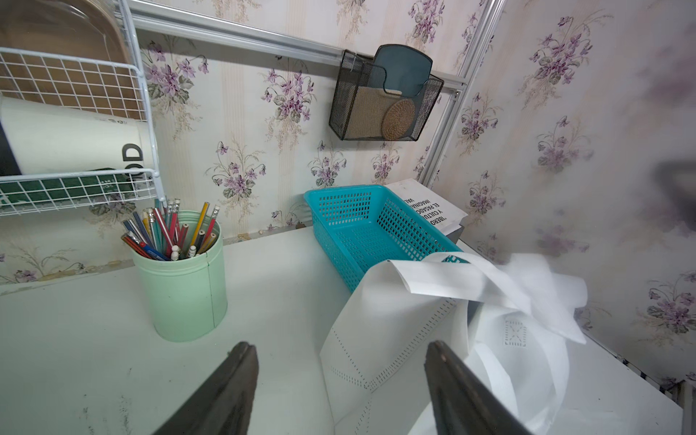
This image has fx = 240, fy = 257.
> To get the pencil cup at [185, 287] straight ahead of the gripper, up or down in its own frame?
down
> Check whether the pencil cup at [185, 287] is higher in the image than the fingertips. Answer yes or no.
yes
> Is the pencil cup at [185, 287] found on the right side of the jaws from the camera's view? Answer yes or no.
no
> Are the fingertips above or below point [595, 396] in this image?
above
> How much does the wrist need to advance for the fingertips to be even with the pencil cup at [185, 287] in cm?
18.0
